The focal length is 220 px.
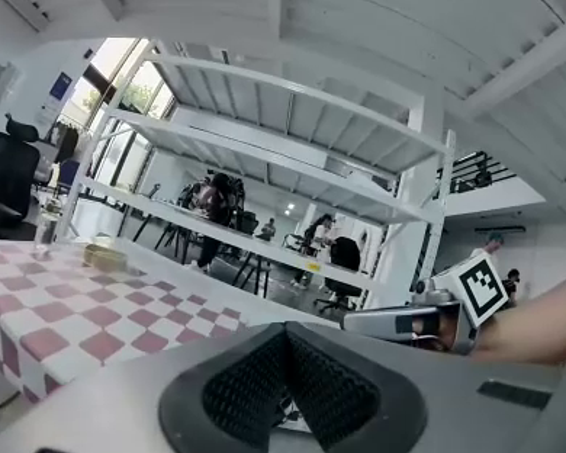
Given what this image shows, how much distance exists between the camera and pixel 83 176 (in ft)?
3.11

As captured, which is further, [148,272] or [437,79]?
[437,79]

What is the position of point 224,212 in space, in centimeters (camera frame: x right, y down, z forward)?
(-76.0, -17.7, 277.7)

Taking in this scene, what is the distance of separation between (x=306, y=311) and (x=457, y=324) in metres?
2.84

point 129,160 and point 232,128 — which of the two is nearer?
point 232,128

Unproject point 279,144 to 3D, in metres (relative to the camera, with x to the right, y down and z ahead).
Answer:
(-0.075, -1.672, 4.294)

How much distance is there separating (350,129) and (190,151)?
110.9cm

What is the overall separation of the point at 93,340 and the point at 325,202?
1.48m

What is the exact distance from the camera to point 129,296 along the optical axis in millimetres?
568

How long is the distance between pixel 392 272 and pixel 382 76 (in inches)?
63.83

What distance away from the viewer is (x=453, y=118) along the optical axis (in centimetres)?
165.4

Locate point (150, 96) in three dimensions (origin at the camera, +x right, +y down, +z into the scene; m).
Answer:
(-3.684, -3.586, 4.992)

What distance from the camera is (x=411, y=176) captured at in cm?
151.0

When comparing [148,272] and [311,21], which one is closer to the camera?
[148,272]

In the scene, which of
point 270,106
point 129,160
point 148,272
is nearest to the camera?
point 148,272

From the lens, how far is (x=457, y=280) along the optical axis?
198mm

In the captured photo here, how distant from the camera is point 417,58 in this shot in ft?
4.74

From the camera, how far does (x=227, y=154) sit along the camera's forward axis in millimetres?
1243

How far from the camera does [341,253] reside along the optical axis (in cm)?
325.9

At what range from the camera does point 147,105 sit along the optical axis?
504.7cm

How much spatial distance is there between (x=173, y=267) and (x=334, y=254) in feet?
7.92

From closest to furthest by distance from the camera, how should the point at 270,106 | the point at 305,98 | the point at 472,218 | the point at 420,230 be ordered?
the point at 305,98
the point at 270,106
the point at 420,230
the point at 472,218

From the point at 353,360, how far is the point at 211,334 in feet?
1.96
